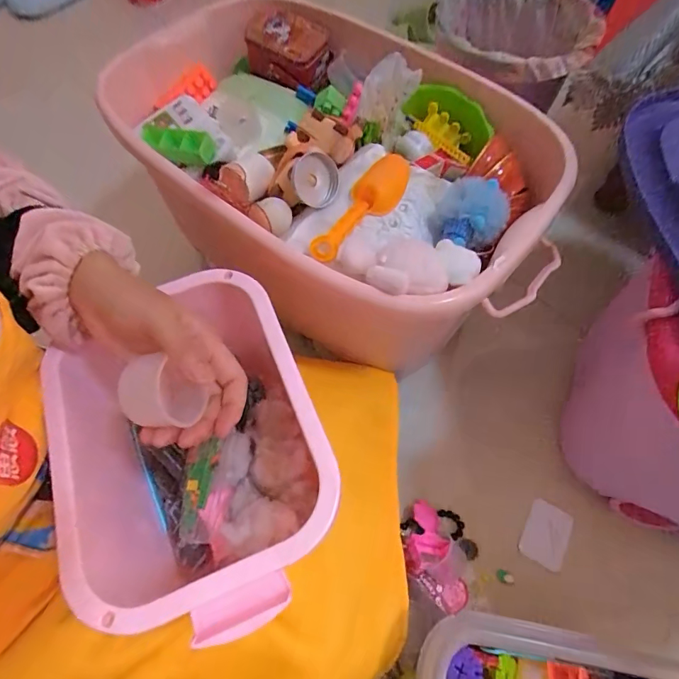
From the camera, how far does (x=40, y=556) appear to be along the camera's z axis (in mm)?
346

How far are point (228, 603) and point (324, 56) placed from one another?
1.922ft

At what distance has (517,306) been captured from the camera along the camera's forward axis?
445 mm

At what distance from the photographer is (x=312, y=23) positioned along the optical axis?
518 millimetres

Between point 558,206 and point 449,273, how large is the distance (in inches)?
6.54

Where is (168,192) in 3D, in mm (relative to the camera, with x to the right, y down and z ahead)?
(-187, -160, 473)

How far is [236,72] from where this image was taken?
2.068 ft

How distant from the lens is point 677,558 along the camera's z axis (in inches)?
21.23

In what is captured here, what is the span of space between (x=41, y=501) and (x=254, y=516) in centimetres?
17.3

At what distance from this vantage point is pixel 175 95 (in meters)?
0.56

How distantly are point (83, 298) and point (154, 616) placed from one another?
206 mm

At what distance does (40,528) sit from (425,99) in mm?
572

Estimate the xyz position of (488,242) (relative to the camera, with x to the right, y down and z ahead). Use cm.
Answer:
(15.7, -10.3, 45.7)

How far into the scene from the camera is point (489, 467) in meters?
0.60

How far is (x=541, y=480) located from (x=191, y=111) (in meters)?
0.66

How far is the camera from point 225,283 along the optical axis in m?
0.36

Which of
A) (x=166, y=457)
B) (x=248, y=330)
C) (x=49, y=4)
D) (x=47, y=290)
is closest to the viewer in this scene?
(x=47, y=290)

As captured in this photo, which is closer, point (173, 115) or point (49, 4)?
point (173, 115)

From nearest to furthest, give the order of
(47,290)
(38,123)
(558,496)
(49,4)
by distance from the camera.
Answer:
(47,290)
(558,496)
(49,4)
(38,123)

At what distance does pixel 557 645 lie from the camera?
37.2cm

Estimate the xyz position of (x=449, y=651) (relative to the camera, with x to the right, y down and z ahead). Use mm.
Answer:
(92, 263, 366)

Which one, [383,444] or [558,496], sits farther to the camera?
[558,496]

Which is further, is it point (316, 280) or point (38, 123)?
point (38, 123)
